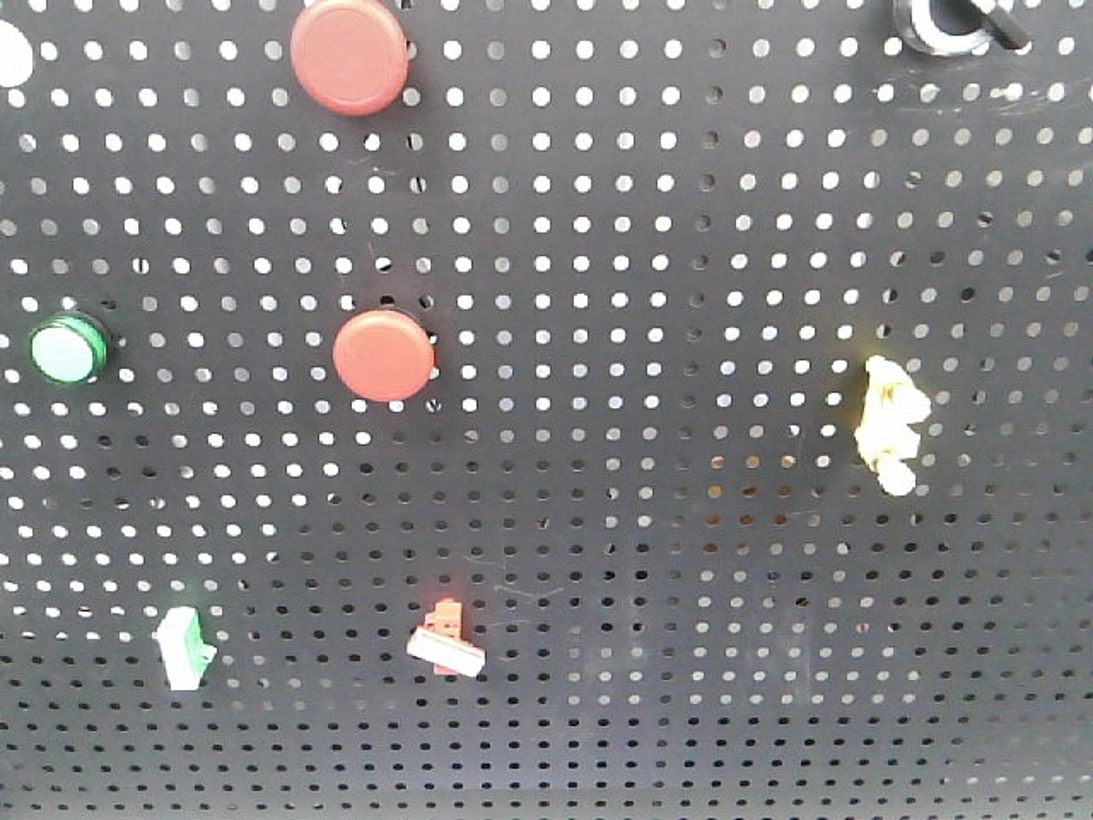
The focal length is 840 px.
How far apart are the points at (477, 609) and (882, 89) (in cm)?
28.7
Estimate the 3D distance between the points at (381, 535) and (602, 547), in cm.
10.4
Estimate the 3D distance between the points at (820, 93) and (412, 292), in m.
0.173
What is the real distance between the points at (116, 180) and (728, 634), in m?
0.340
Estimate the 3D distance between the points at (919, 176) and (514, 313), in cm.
16.6
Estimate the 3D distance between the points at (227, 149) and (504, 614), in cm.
24.4
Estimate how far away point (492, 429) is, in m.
0.370
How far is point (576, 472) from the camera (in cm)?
38.1
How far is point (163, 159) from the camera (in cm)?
31.7
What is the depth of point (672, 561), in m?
0.403
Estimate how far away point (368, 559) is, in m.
0.397
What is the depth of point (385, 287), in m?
0.338
